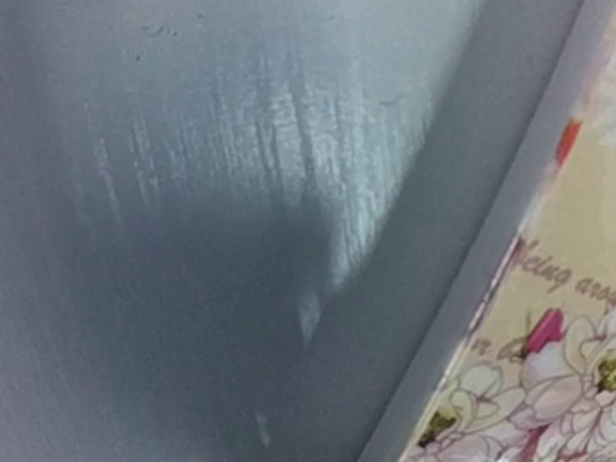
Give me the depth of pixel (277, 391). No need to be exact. Somewhere near 8 centimeters.
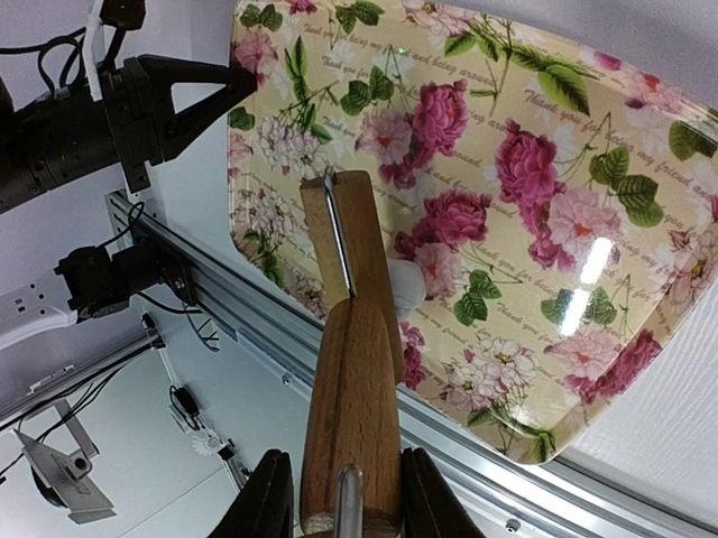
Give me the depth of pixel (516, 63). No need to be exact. Somewhere near 13 centimeters.
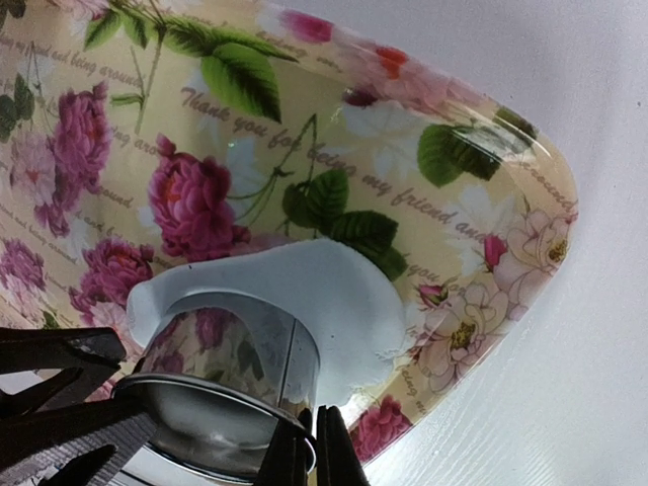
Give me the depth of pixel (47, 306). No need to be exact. Somewhere near 14 centimeters.
